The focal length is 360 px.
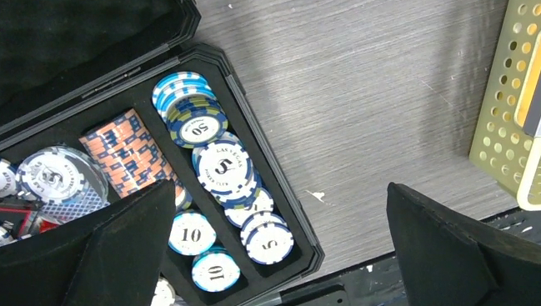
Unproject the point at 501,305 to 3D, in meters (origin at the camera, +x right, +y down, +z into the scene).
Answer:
(0.045, 0.030, 0.069)

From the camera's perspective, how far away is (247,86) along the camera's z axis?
0.301 m

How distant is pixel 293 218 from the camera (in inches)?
11.48

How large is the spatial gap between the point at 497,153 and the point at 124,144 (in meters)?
0.305

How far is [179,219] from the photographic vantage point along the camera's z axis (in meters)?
0.289

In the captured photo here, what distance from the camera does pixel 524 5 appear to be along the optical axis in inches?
11.09

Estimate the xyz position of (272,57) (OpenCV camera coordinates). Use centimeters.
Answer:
(0.2, -7.9, 29.4)

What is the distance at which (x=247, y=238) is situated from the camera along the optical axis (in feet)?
0.985

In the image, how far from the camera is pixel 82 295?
0.083 meters

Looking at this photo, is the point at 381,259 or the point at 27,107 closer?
the point at 27,107

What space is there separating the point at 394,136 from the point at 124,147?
0.238 metres

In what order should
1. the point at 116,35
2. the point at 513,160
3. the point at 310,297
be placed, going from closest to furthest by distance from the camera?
the point at 116,35 → the point at 513,160 → the point at 310,297

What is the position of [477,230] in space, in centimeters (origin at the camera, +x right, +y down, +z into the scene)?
(5.2, 2.0, 8.9)

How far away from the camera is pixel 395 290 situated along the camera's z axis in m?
0.416

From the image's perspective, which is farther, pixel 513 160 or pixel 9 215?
pixel 513 160

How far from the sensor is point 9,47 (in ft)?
0.685

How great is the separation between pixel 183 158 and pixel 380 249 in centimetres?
24.7

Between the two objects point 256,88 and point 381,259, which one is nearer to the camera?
point 256,88

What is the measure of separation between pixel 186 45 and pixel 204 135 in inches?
2.46

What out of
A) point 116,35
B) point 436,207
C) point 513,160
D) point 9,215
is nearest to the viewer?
point 436,207

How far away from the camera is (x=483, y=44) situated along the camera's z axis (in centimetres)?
31.7

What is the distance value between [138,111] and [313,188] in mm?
178

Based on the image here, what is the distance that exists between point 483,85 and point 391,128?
98mm
